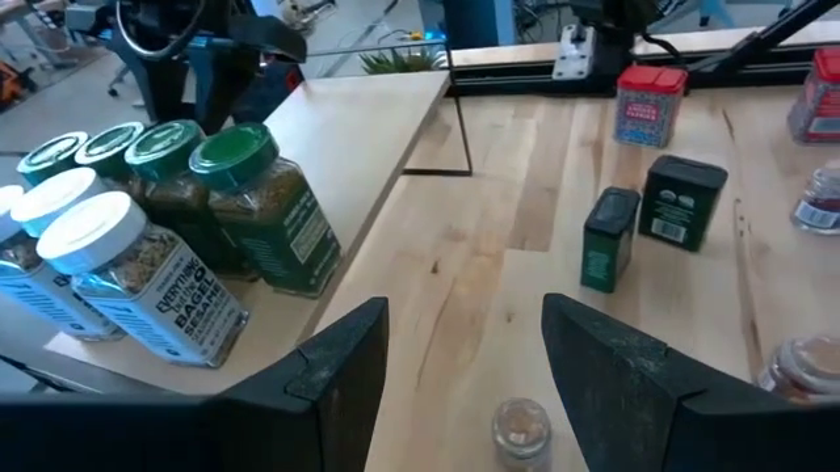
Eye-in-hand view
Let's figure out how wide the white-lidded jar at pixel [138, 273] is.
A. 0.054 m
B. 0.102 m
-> A
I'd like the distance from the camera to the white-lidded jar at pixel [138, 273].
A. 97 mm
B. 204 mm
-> B
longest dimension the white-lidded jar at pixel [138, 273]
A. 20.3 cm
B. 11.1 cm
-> B
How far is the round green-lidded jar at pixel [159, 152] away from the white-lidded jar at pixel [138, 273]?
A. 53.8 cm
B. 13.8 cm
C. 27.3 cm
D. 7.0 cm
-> D
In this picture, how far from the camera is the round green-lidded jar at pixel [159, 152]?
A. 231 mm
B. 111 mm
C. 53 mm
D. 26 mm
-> A
